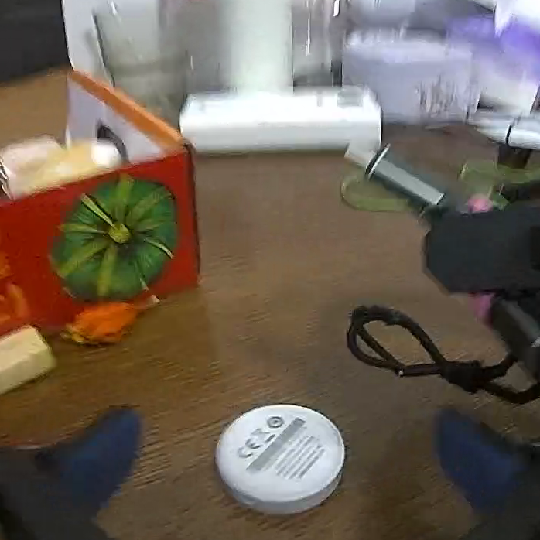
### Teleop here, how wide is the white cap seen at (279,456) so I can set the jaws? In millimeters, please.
Somewhere near 40 millimeters.

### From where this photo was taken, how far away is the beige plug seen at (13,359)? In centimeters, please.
Close to 21.0 centimeters.

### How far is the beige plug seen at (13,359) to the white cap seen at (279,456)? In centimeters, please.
~11.6 centimeters

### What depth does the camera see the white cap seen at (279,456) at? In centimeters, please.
17.2 centimeters, roughly.

